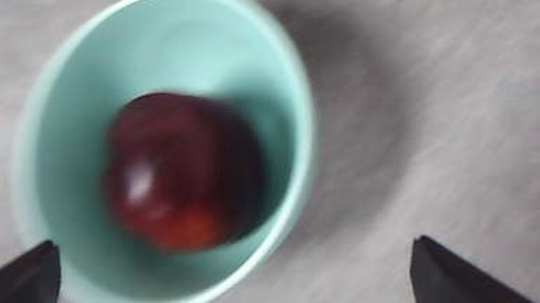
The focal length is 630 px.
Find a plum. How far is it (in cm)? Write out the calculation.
Position in the image: (185, 175)
Edges: (107, 165), (263, 180)
Size in pixels = sqrt((263 - 107)^2 + (180 - 165)^2) = 157 px
Physical size: about 6.0 cm
Depth = focal length * physical size / size in pixels = 630 * 6.0 / 157 = 24.1 cm
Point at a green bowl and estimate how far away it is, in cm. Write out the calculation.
Position in the image: (193, 38)
Edges: (40, 240), (297, 53)
Size in pixels = sqrt((297 - 40)^2 + (240 - 53)^2) = 318 px
Physical size: about 12.4 cm
Depth = focal length * physical size / size in pixels = 630 * 12.4 / 318 = 24.6 cm
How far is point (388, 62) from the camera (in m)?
0.258
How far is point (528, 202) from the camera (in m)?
0.226
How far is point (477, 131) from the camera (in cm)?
23.8
